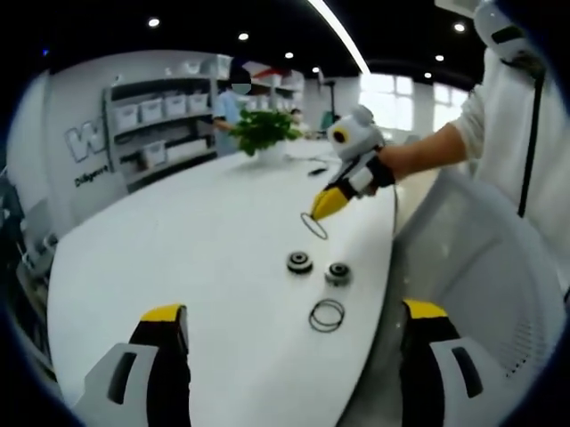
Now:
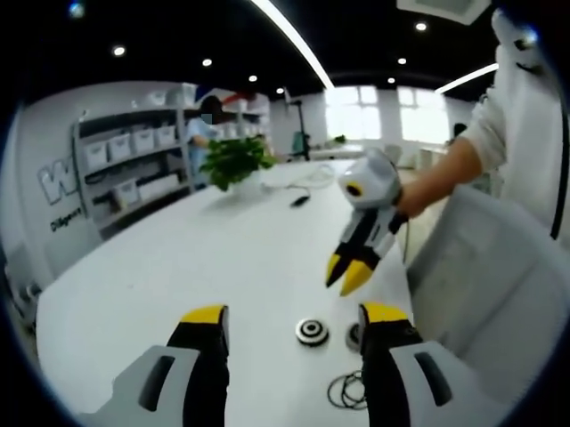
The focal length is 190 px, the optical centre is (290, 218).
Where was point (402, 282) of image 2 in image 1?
[387, 244]
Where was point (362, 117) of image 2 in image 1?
[396, 107]
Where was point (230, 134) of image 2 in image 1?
[261, 106]
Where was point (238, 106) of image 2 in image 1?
[271, 80]
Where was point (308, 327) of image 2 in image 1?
[297, 257]
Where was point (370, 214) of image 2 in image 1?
moved
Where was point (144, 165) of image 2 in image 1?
[174, 129]
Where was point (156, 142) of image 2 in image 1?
[187, 108]
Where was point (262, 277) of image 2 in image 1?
[270, 223]
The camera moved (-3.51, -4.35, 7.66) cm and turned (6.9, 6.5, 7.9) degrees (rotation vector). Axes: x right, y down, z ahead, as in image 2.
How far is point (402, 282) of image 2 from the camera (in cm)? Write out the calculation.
Same point in image 1: (387, 244)
Lens distortion: too large to triangulate
Depth by eye ≈ 28.3 cm
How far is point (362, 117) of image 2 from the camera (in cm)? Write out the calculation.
Same point in image 1: (396, 107)
Lens distortion: too large to triangulate
Depth by eye ≈ 415.4 cm
